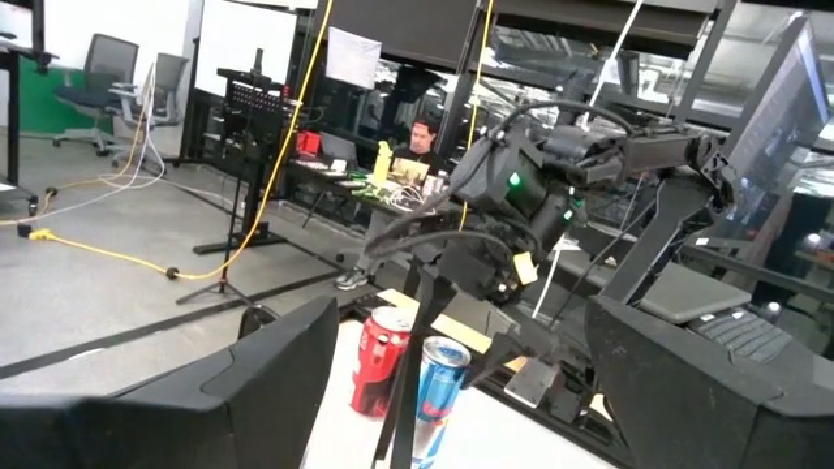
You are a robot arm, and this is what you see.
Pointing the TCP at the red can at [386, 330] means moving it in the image down.
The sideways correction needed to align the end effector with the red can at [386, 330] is 50 mm left.
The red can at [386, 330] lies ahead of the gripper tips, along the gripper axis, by 312 mm.
